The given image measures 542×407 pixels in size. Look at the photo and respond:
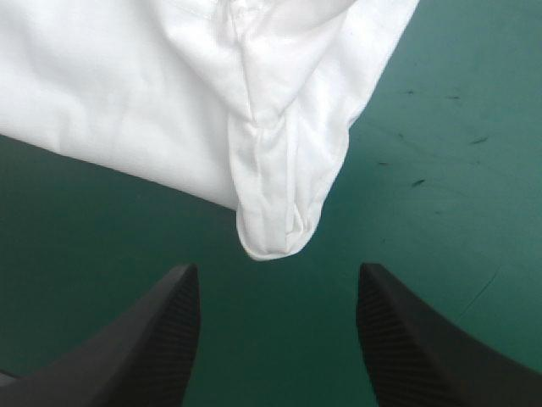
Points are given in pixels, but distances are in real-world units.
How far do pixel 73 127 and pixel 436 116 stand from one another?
0.562 feet

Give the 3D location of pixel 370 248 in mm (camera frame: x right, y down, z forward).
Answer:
(49, 32, 207)

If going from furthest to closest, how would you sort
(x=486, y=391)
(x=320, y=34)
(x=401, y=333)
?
(x=320, y=34) → (x=401, y=333) → (x=486, y=391)

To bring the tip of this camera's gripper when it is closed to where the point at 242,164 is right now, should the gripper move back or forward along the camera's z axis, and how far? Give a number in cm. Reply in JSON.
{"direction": "forward", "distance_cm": 7.6}

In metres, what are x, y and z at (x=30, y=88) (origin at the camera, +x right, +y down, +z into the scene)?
(-0.114, -0.045, 0.200)

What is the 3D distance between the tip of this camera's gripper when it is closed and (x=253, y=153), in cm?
8.9

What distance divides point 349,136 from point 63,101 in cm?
13.6

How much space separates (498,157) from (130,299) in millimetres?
195

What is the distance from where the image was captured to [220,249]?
0.214 metres

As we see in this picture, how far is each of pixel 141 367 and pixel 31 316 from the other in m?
0.193

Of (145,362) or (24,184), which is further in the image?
(24,184)

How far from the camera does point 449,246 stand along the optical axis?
203 mm

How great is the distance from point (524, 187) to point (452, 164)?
3.4 centimetres

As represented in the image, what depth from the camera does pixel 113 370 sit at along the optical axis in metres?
0.069

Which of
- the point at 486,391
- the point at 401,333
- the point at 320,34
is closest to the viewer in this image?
the point at 486,391

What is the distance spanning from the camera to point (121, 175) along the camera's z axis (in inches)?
8.26

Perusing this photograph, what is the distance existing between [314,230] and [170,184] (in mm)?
75

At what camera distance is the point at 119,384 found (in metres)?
0.066

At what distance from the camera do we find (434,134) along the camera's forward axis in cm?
19.3

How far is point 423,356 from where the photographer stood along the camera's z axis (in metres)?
0.074

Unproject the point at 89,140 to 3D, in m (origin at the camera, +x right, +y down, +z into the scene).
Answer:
(-0.089, -0.021, 0.206)

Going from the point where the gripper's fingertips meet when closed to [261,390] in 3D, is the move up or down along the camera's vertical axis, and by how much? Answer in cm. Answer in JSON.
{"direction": "down", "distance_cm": 8.0}

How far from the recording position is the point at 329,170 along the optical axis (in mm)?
198

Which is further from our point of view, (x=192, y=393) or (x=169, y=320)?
(x=192, y=393)

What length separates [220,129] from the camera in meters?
0.200

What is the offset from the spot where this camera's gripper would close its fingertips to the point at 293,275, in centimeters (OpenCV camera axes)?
(1.1, 1.5, 9.1)
